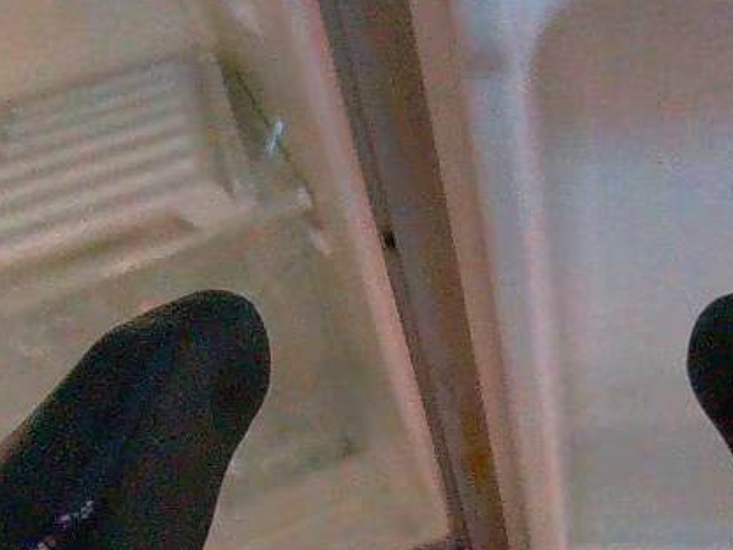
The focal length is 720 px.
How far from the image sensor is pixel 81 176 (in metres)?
0.384

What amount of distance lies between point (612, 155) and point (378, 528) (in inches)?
12.87

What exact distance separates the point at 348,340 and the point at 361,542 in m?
0.132

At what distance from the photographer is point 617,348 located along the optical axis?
28.3 centimetres

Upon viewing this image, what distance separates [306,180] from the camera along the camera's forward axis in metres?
0.381

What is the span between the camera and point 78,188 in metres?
0.374

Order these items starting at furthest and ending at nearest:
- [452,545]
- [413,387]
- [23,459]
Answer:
[452,545] > [413,387] > [23,459]

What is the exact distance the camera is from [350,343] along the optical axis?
18.84 inches

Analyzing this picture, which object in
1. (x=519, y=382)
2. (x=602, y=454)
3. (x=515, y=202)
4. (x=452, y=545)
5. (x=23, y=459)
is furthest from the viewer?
(x=452, y=545)

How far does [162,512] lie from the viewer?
2.83 inches

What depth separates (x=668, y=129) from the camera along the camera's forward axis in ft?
0.704

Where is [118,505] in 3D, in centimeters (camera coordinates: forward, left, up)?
(6.4, 2.1, -2.0)

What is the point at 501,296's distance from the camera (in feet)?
0.606

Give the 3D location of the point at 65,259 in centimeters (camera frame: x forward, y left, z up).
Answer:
(37.5, 15.0, 0.8)

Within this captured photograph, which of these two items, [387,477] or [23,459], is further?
[387,477]

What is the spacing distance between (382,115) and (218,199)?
14.4cm

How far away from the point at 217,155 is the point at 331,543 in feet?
0.851

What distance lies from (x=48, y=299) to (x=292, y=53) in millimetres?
194

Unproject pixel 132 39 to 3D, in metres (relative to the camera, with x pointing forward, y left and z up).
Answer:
(0.542, 0.169, 0.171)

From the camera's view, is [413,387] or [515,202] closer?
[515,202]

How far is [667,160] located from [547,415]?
3.61 inches

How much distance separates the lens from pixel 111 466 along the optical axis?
64 millimetres

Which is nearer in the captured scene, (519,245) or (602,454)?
(519,245)
